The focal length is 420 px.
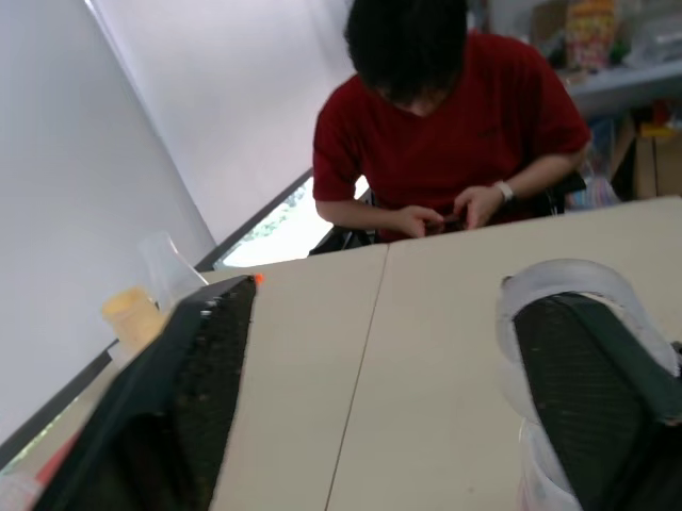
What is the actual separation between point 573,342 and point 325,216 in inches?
37.39

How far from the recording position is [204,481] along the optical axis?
68mm

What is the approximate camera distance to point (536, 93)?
0.870m

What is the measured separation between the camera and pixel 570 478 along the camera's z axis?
0.078 metres

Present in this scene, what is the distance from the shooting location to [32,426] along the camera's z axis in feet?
1.859

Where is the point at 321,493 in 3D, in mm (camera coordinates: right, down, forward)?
(-16, 184, 324)

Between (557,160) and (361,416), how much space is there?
797mm

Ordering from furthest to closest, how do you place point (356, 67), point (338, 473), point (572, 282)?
1. point (356, 67)
2. point (338, 473)
3. point (572, 282)

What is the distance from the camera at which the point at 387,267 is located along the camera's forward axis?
0.598 meters

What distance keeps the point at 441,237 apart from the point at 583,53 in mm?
1260

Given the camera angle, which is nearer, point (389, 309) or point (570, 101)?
point (389, 309)

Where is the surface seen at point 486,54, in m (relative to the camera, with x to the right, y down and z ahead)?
(0.296, -0.417, 0.848)

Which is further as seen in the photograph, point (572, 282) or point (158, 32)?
point (158, 32)

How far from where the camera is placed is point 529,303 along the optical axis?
93 mm

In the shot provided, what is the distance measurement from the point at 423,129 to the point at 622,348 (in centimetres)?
88.2

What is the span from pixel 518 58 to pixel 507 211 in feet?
1.040

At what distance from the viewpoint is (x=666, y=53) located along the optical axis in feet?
4.139

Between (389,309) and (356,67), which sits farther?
(356,67)

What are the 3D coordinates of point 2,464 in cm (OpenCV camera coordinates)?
(-43.4, 26.5, 53.1)

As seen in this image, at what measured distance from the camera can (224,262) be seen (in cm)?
100.2

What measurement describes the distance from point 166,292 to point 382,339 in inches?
11.89

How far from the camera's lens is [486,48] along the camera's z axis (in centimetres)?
85.0

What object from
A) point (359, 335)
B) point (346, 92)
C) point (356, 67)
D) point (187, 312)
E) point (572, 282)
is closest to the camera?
point (187, 312)
